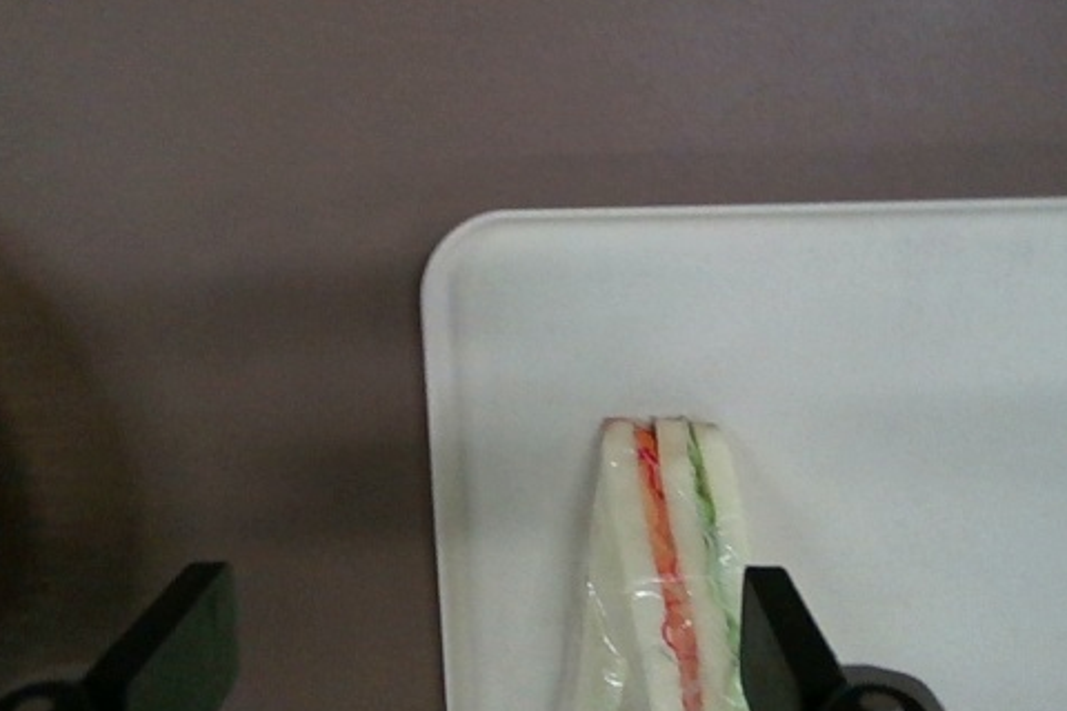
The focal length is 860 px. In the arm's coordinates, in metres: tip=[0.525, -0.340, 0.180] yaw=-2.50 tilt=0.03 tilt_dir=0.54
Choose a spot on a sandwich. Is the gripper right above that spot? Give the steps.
Sandwich: at (654, 625)
Spot straight below the gripper: (541, 360)
Offset right in the picture ~ 0.041 m
Offset up in the picture ~ -0.082 m
Picture right, in the arm's axes = (cos(yaw), sin(yaw)) = (cos(-2.50), sin(-2.50)) = (-0.801, -0.598)
Picture up, in the arm's axes = (-sin(yaw), cos(yaw)) = (0.598, -0.801)
Move = offset right * picture right + offset up * picture up = 0.041 * (-0.801, -0.598) + (-0.082) * (0.598, -0.801) = (-0.082, 0.041) m
Target = tip + move = (0.525, -0.340) + (-0.082, 0.041) = (0.443, -0.299) m
Distance to move = sqrt((-0.082)**2 + 0.041**2) = 0.092 m
Lined up (within 0.02 m)? 0.092 >= 0.02, so no
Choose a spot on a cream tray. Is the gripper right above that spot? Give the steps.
Cream tray: at (999, 381)
Spot straight below the gripper: (541, 360)
Offset right in the picture ~ 0.179 m
Offset up in the picture ~ -0.010 m
Picture right, in the arm's axes = (cos(yaw), sin(yaw)) = (cos(-2.50), sin(-2.50)) = (-0.801, -0.598)
Picture up, in the arm's axes = (-sin(yaw), cos(yaw)) = (0.598, -0.801)
Move = offset right * picture right + offset up * picture up = 0.179 * (-0.801, -0.598) + (-0.010) * (0.598, -0.801) = (-0.149, -0.099) m
Target = tip + move = (0.525, -0.340) + (-0.149, -0.099) = (0.376, -0.439) m
Distance to move = sqrt((-0.149)**2 + (-0.099)**2) = 0.179 m
Lined up (within 0.02 m)? 0.179 >= 0.02, so no
